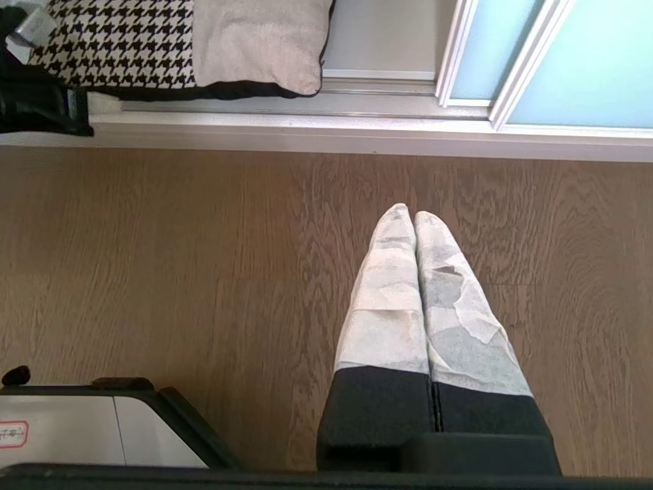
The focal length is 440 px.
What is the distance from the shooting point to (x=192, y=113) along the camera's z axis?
29.23 inches

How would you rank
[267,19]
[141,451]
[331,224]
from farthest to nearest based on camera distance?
[331,224] → [267,19] → [141,451]

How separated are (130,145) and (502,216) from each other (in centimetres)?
67.3

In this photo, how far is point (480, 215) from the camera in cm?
74.4

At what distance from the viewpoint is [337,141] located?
0.767 metres

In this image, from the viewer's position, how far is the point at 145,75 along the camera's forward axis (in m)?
0.665

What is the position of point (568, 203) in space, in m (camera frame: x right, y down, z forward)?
(0.428, -0.073, 0.736)

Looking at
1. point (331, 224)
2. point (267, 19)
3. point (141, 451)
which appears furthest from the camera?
point (331, 224)

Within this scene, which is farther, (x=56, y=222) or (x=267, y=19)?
(x=56, y=222)

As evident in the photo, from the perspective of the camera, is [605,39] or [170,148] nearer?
[605,39]

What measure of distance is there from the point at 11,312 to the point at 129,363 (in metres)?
0.221

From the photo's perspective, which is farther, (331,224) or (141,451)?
(331,224)

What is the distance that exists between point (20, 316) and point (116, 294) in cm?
15.7

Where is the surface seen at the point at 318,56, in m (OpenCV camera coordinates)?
(-0.010, -0.262, 0.611)

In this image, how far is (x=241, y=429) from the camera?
69.4cm

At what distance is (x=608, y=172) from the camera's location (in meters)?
0.743

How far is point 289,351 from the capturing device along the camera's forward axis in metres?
0.715

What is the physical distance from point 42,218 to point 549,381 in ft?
2.958

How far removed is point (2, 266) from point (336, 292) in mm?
564

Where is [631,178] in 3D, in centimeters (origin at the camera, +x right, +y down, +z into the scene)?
(55.1, -12.0, 73.8)

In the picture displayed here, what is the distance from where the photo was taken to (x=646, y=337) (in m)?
0.680

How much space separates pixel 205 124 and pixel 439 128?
1.273ft

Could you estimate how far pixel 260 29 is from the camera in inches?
23.76
